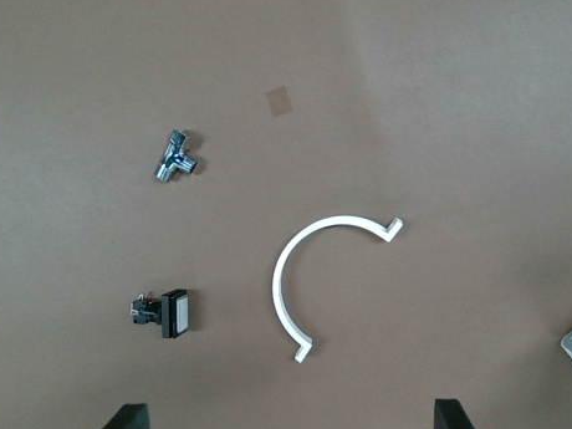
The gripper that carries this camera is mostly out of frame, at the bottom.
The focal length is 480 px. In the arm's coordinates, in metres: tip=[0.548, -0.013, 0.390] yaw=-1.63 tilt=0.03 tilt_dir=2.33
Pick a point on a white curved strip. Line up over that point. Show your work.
White curved strip: at (388, 233)
Going straight down, the gripper lands at: (322, 246)
Error right in the picture ≈ 0.074 m
Error up in the picture ≈ 0.016 m
Picture right, in the arm's axes = (cos(yaw), sin(yaw)) = (cos(-1.63), sin(-1.63)) = (-0.059, -0.998)
Picture up, in the arm's axes = (-sin(yaw), cos(yaw)) = (0.998, -0.059)
Move = error right × picture right + error up × picture up = 0.074 × (-0.059, -0.998) + 0.016 × (0.998, -0.059) = (0.012, -0.075) m
Goal = tip + move = (0.548, -0.013) + (0.012, -0.075) = (0.560, -0.088) m
Length of the move = √(0.012² + (-0.075)²) = 0.076 m
Lined up before moving (within 0.02 m)? 0.076 ≥ 0.02, so no
